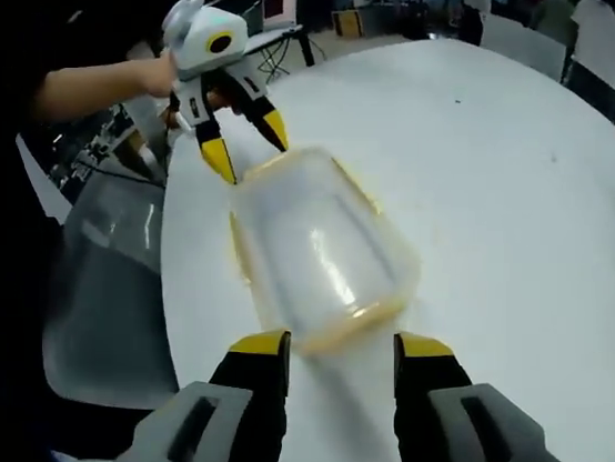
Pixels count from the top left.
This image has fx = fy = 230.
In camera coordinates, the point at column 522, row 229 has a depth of 0.176 m.
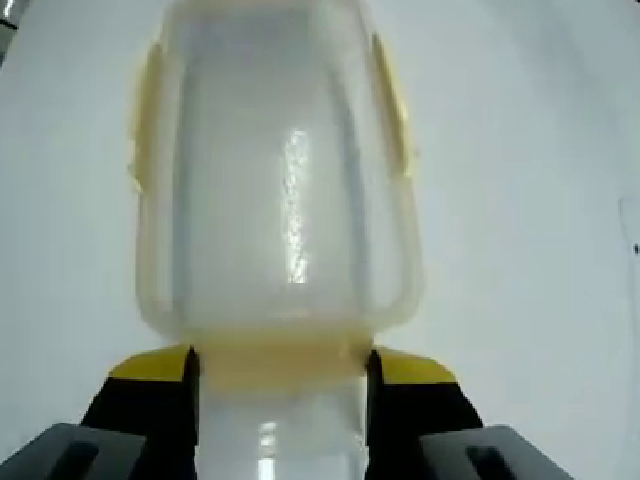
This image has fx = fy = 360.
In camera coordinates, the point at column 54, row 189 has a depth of 0.183 m.
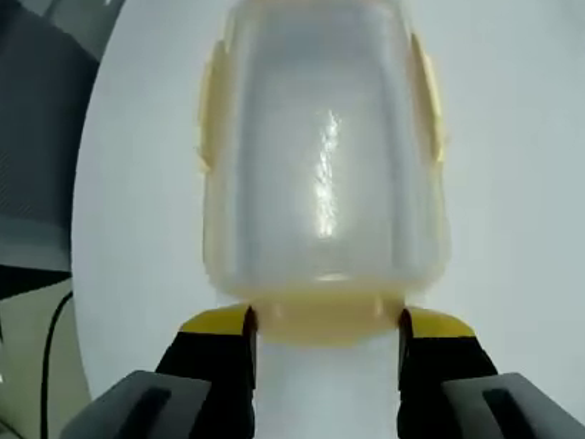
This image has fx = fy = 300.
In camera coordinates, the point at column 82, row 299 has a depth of 0.216 m.
